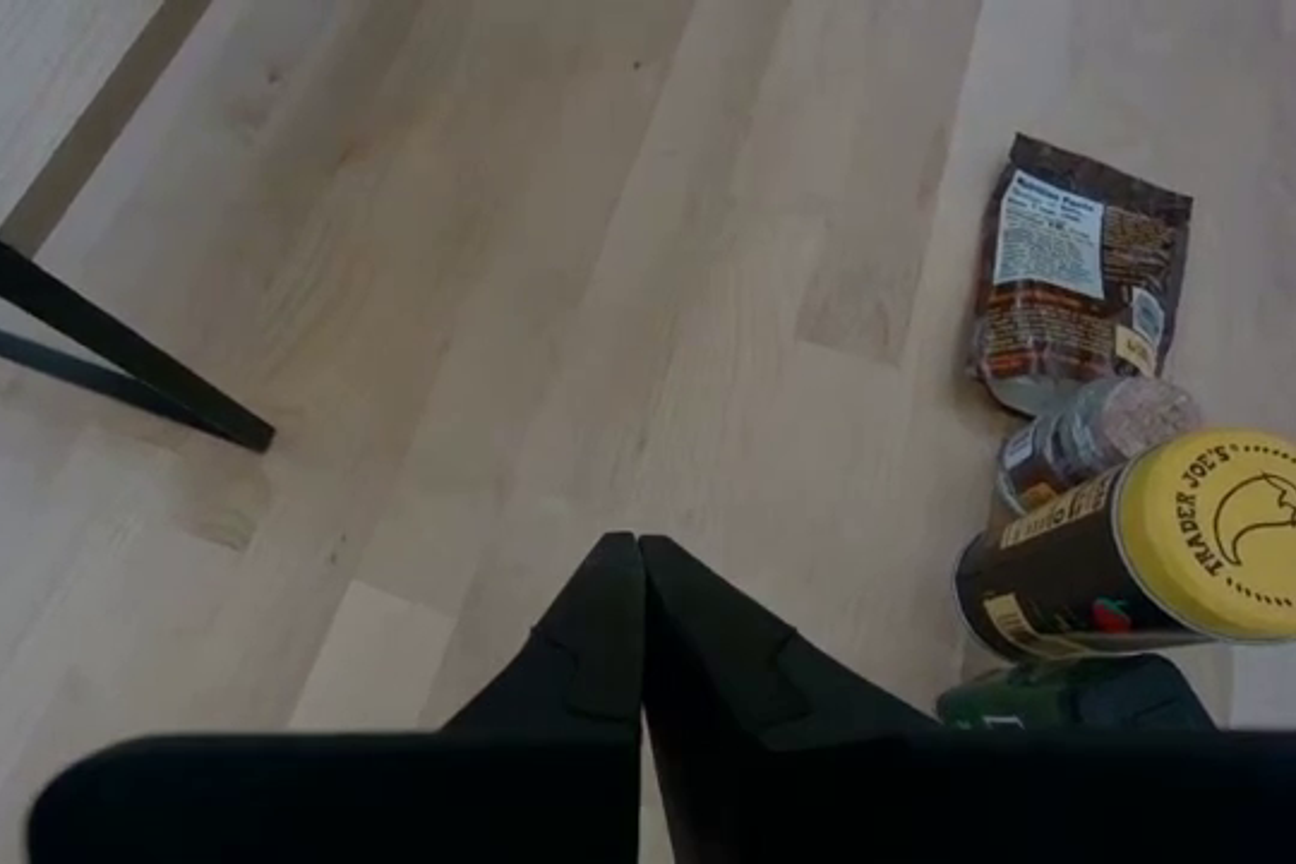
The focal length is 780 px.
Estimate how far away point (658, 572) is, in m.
0.09
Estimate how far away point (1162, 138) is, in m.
0.34
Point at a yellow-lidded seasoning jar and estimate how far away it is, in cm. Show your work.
Pixel: (1177, 555)
Edge pixels: (1139, 457), (1153, 646)
Apparent span = √((1153 - 1139)² + (646 - 457)²) = 190 px
Actual span ≈ 4.6 cm
Depth = focal length · actual span / apparent span = 780 · 4.6 / 190 = 18.9 cm
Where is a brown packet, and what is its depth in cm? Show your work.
Pixel: (1086, 229)
Edge pixels: (981, 267), (1180, 299)
Apparent span = √((1180 - 981)² + (299 - 267)²) = 202 px
Actual span ≈ 7.5 cm
Depth = focal length · actual span / apparent span = 780 · 7.5 / 202 = 29.0 cm
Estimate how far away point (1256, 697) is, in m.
0.26
